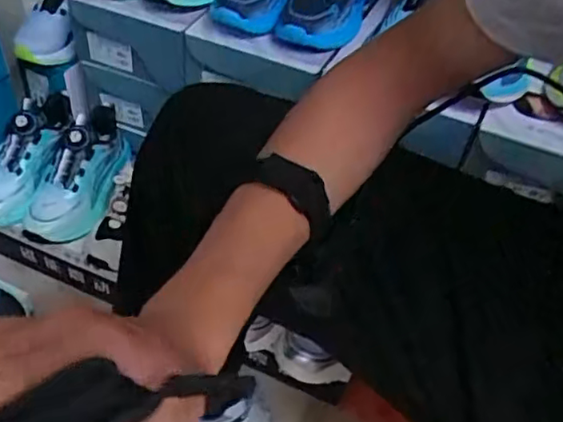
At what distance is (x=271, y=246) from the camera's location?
1.175ft

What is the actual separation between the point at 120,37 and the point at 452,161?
51.8cm

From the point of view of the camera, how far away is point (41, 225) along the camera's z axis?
92.1 centimetres

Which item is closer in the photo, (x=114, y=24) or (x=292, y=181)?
(x=292, y=181)

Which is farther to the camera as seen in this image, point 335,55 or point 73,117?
point 73,117

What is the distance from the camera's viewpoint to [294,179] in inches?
14.58

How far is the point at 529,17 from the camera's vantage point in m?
0.324

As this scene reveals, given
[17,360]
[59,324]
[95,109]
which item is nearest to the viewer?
[17,360]

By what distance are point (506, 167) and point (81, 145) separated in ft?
2.032

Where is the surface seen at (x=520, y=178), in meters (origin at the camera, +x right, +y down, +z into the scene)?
(0.295, -0.040, 0.774)

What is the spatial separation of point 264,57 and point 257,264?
53.8 cm

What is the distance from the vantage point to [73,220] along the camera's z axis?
37.04 inches

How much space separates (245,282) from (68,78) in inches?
30.67

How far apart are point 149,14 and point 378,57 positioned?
0.547 m

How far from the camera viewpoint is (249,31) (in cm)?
83.1

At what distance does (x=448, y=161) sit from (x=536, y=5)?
0.497 metres

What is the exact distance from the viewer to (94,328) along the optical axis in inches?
9.33

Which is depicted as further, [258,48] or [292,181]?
[258,48]

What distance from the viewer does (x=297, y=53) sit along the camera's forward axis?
2.644ft

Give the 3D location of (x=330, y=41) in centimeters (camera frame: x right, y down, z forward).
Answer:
(6.6, -22.7, 82.5)

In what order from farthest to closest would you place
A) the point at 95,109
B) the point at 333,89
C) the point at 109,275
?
the point at 95,109, the point at 109,275, the point at 333,89

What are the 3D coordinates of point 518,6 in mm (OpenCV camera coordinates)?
(123, -106, 326)

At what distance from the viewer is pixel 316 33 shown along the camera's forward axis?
2.644 feet
